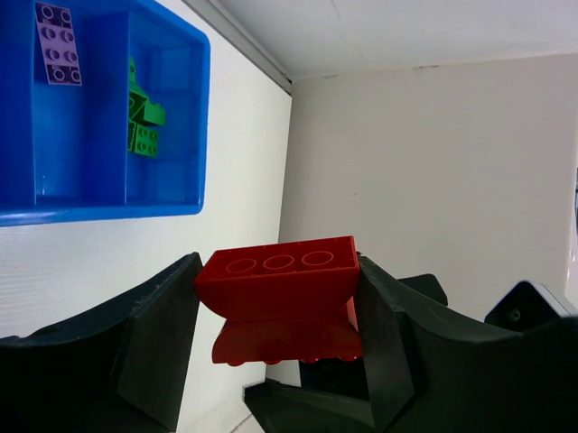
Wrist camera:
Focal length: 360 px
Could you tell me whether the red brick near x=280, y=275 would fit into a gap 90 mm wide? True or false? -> True.
